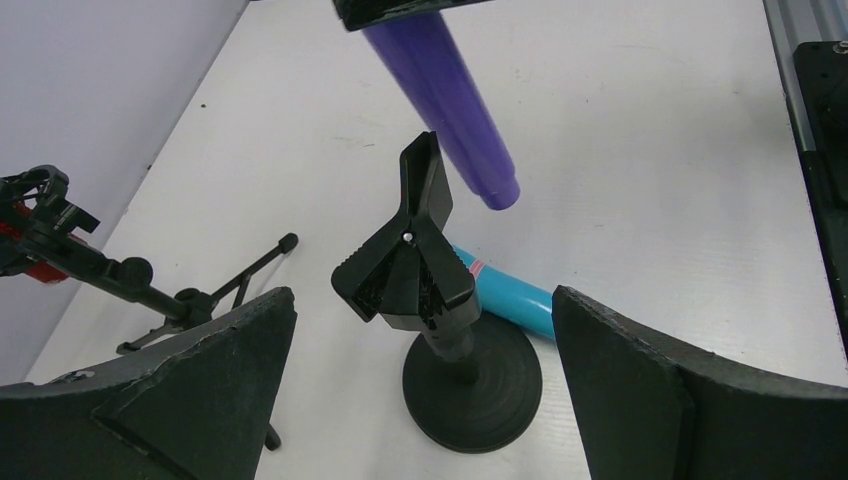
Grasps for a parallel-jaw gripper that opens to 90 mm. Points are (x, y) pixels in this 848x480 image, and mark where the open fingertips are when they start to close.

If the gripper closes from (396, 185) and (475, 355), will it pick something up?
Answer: Yes

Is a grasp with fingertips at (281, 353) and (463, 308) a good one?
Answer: No

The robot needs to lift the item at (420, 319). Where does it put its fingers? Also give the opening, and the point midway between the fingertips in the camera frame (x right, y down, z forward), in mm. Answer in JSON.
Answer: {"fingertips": [[360, 339], [469, 171]], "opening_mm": 90, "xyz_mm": [-5, 1, 184]}

